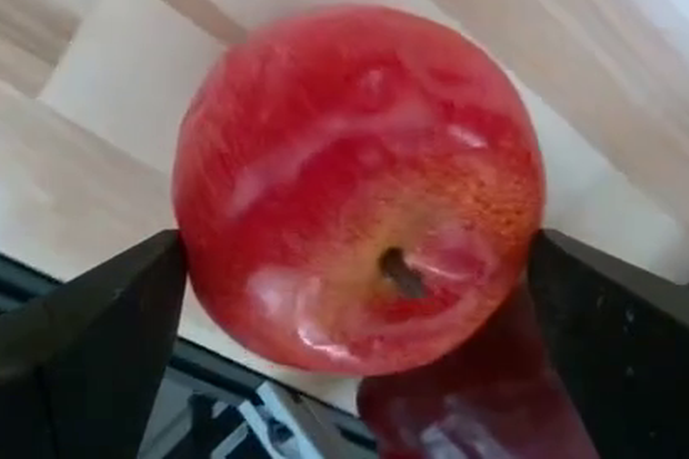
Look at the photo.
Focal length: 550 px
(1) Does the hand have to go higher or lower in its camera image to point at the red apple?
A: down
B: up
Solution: B
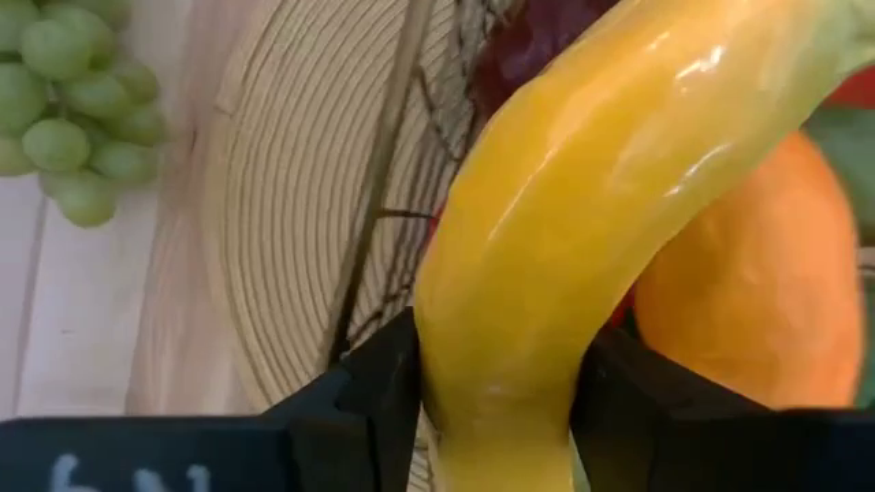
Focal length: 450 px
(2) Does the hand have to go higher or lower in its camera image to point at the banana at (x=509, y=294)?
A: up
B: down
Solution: A
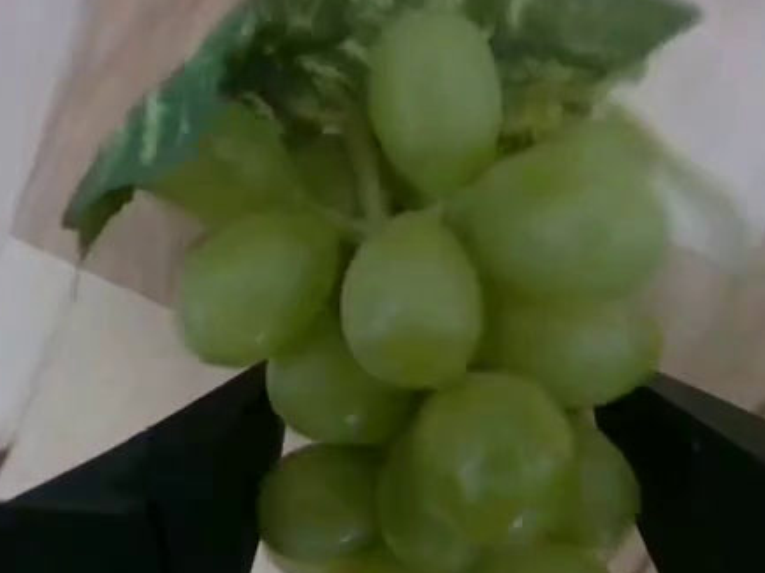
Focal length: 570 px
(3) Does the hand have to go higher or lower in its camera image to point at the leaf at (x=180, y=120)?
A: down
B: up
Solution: B
